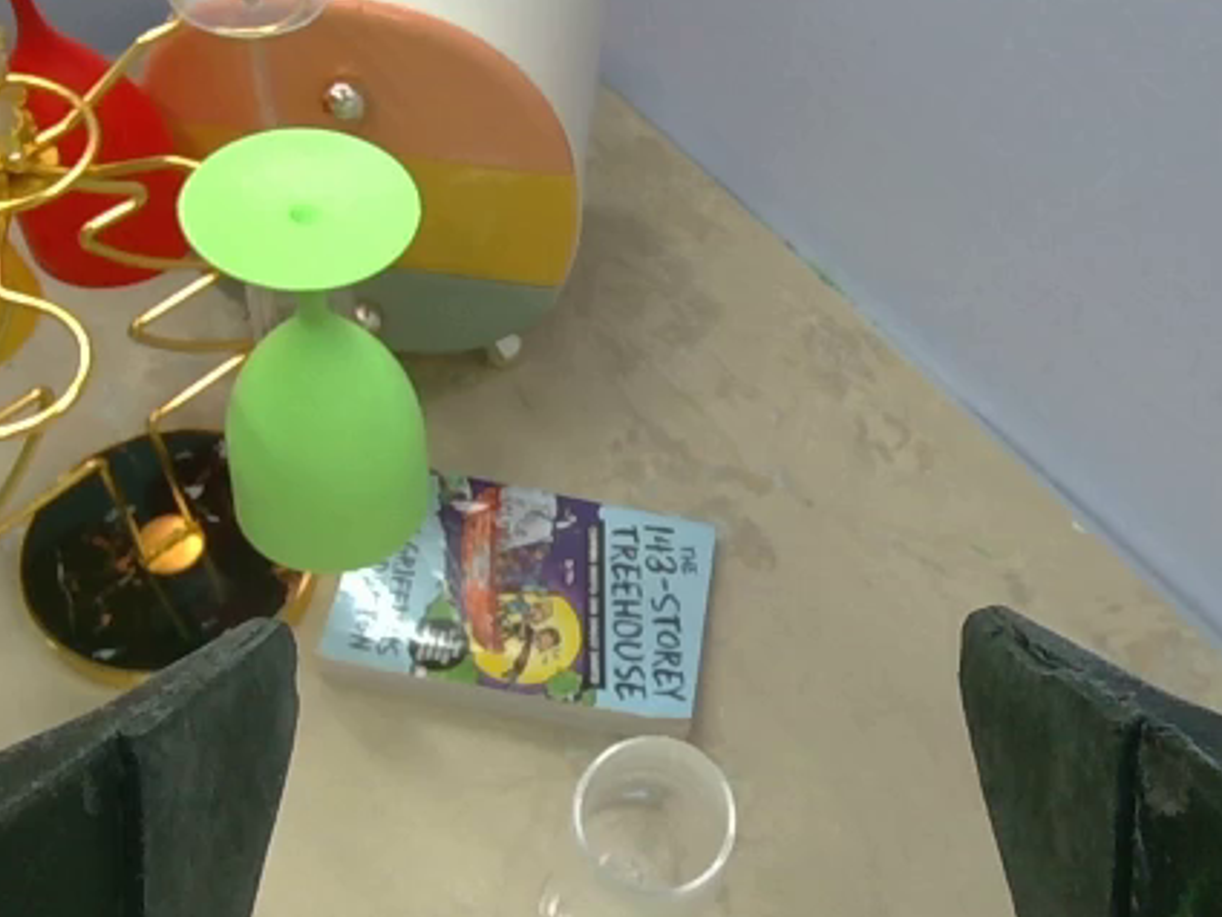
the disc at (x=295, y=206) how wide 75 mm
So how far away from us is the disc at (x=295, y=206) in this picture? 367 mm
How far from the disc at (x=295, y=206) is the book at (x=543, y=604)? 300 mm
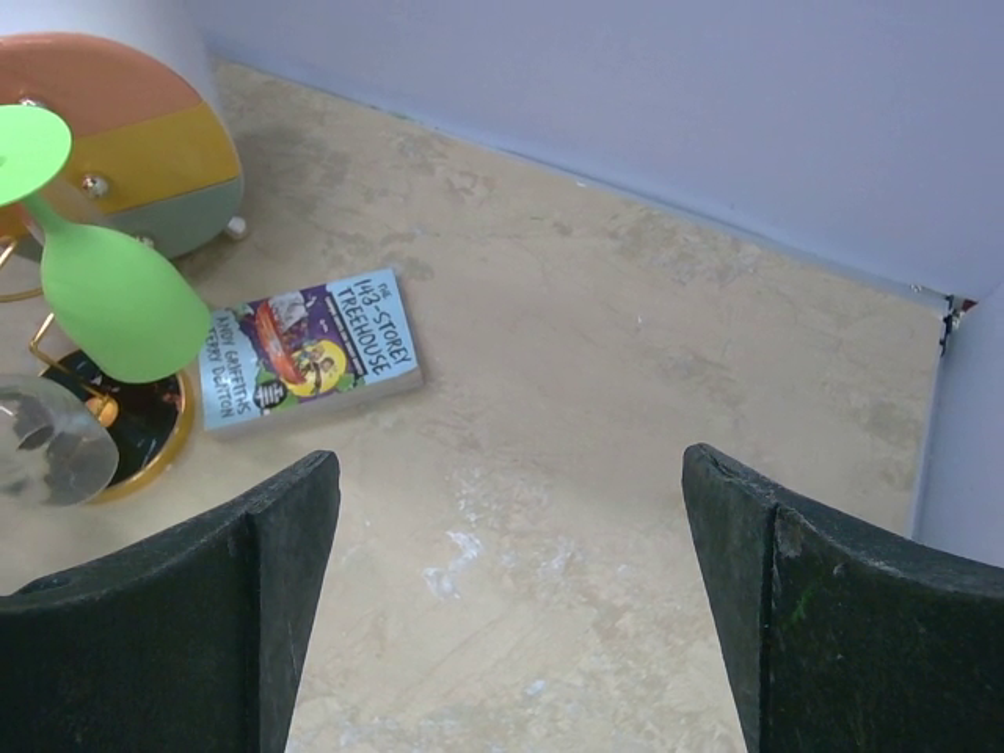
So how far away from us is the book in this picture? 587 mm
